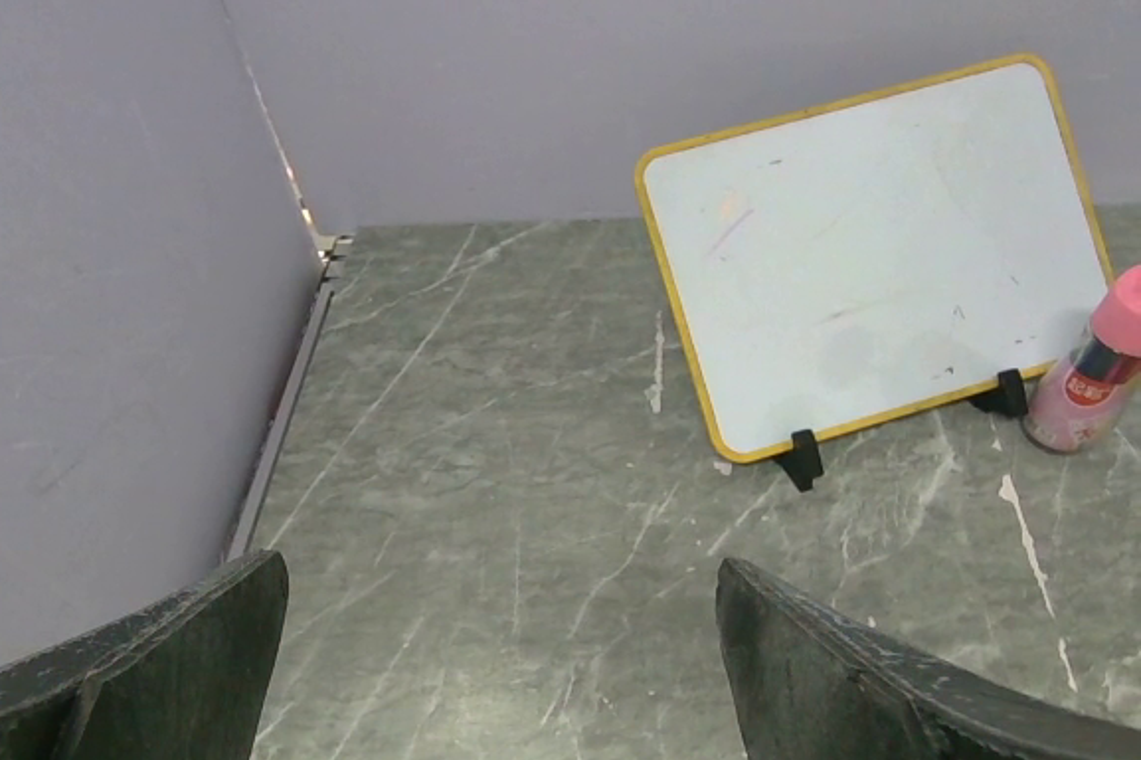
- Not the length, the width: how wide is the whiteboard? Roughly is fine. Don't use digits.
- twenty-one centimetres
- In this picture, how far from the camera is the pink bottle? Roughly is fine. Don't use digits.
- forty-six centimetres
